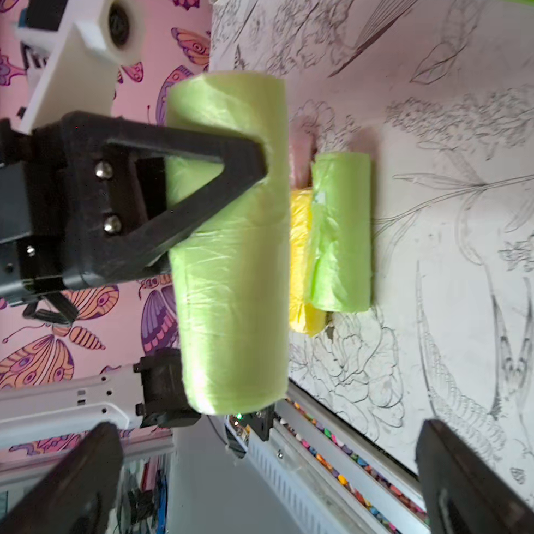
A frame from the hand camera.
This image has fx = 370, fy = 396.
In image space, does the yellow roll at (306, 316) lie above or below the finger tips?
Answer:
above
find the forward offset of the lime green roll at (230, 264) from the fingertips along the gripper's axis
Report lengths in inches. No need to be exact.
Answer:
3 inches
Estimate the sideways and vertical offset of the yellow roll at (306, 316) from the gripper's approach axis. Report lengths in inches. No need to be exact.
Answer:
1 inch right, then 6 inches down
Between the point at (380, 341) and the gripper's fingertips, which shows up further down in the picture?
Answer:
the gripper's fingertips
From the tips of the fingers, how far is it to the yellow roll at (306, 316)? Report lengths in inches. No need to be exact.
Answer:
11 inches
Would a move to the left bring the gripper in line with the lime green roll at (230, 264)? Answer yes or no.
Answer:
yes
